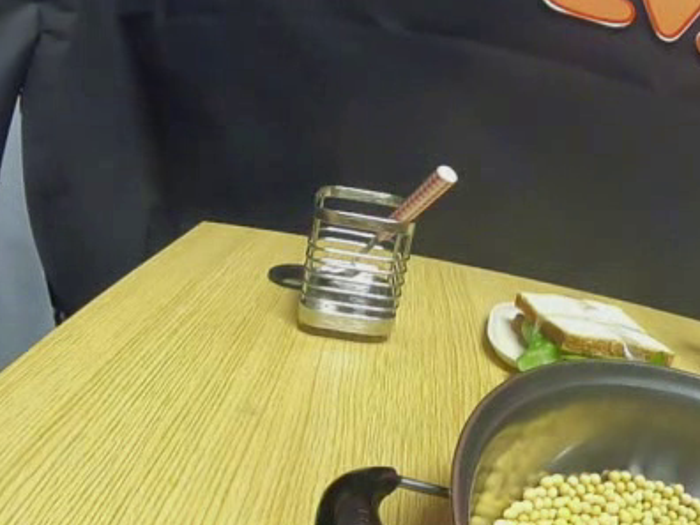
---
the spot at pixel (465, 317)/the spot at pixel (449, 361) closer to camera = spot at pixel (449, 361)
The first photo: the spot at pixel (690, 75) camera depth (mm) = 581
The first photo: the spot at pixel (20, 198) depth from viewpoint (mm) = 708
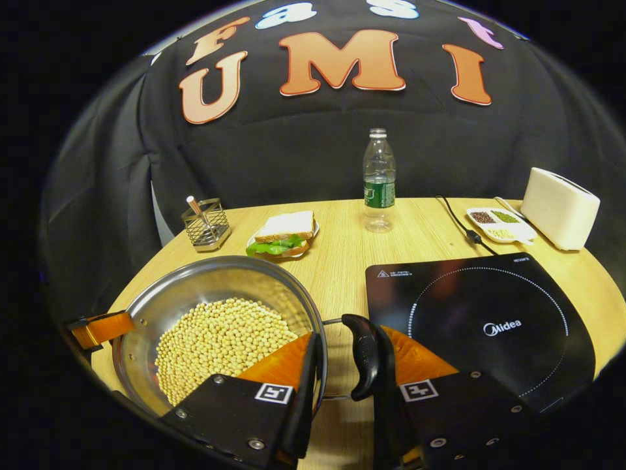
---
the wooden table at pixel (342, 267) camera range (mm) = 355
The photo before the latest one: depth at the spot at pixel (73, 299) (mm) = 796
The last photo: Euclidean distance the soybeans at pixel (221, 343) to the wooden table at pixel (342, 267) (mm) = 239
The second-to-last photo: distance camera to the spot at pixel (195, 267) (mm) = 469
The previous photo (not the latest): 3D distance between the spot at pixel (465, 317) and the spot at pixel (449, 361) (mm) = 99
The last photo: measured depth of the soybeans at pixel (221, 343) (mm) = 203
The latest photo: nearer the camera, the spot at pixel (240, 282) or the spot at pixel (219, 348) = spot at pixel (219, 348)
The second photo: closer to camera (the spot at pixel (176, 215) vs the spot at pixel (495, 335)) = spot at pixel (495, 335)
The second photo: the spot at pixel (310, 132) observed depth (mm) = 559
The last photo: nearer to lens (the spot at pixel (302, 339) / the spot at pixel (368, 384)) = spot at pixel (368, 384)
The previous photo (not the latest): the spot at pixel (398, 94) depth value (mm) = 663
